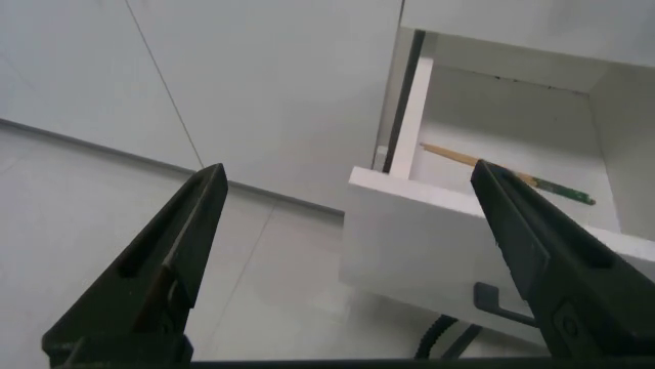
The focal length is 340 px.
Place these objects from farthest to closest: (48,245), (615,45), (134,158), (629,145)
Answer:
(134,158)
(48,245)
(629,145)
(615,45)

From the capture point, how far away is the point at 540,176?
0.474 metres

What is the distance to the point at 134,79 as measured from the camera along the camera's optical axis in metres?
0.602

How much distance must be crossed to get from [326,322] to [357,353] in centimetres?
8.5

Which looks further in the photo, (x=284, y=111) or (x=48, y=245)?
(x=48, y=245)

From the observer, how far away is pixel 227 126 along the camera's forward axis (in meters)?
0.624

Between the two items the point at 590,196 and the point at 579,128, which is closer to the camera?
the point at 590,196

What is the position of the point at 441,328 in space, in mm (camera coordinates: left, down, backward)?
(-232, 274, -641)

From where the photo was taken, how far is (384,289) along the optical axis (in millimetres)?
390

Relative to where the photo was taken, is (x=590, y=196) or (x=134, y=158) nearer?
(x=590, y=196)

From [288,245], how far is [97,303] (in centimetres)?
73.3

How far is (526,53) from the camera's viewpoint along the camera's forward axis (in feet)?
1.788

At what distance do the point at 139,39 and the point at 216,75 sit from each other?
13.1 cm

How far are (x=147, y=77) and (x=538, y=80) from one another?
68.2 centimetres

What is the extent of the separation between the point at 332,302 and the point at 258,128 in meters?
0.393

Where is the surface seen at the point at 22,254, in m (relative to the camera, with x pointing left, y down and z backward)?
(0.698, 0.159, -0.777)

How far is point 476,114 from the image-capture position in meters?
0.547

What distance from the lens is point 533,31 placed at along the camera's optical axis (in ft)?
1.143

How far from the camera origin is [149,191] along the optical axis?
0.877 m

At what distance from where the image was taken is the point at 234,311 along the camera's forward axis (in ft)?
2.322

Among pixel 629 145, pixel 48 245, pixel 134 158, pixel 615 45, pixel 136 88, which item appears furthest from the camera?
pixel 134 158

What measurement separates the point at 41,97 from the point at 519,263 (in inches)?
37.85

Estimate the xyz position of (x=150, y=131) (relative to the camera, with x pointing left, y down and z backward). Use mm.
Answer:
(363, -117, -712)
